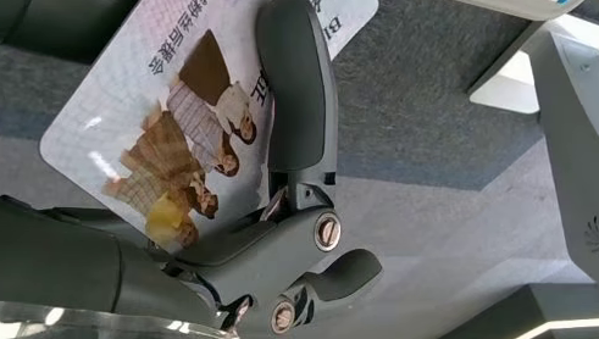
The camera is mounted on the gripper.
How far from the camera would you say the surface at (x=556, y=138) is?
125.5 centimetres
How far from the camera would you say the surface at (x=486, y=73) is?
130.4 centimetres
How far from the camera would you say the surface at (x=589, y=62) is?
132.6 centimetres
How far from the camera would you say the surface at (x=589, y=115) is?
117.7 centimetres
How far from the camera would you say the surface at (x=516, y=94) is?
136.8 centimetres
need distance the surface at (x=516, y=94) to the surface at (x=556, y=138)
17.2 centimetres
